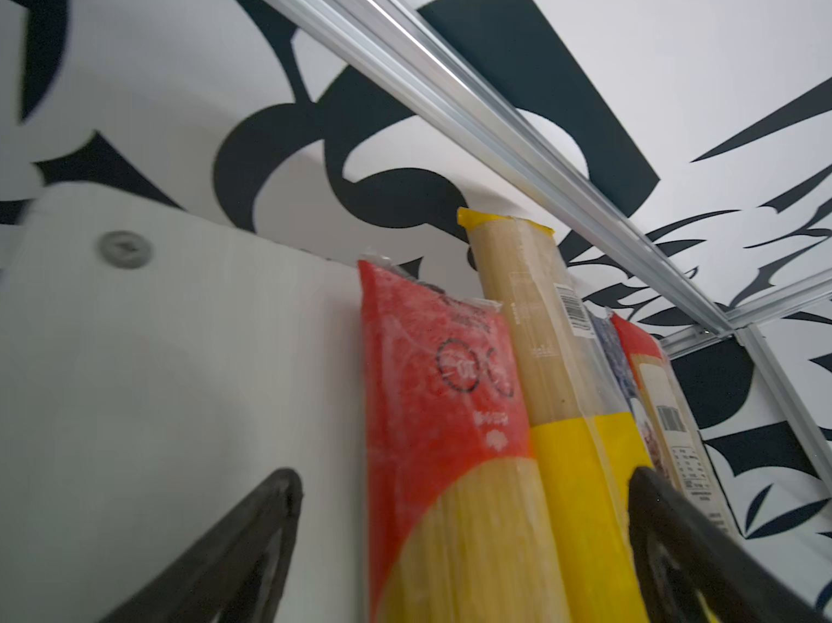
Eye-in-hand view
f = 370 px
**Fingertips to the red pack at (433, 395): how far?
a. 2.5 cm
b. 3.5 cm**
b

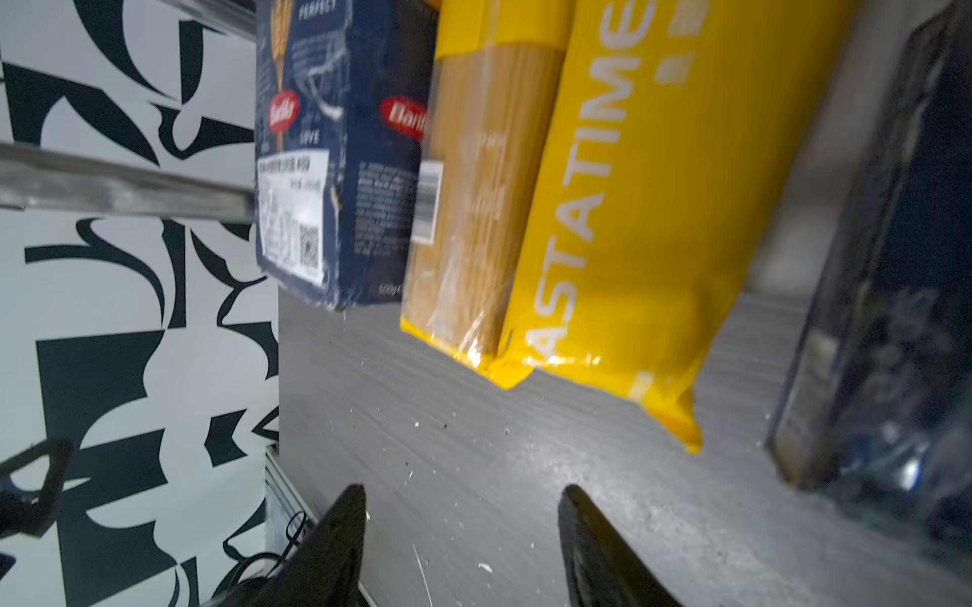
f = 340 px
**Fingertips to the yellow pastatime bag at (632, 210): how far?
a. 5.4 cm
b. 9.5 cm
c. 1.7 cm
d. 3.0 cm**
b

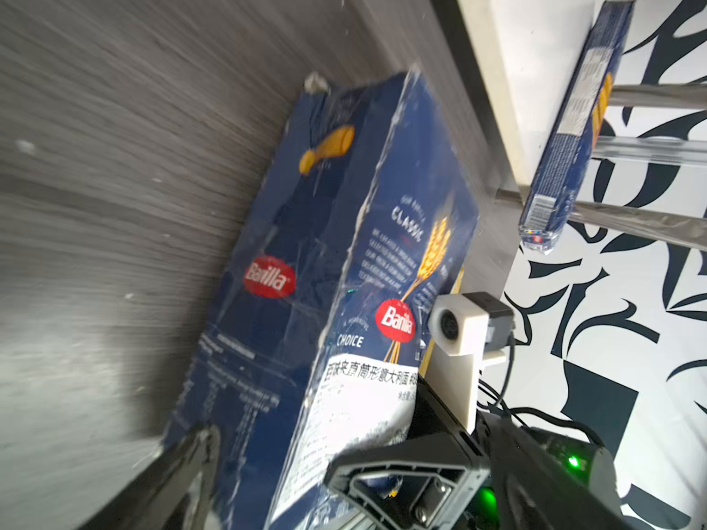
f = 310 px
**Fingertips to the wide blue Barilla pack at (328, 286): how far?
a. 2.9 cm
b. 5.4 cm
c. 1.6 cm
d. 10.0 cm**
b

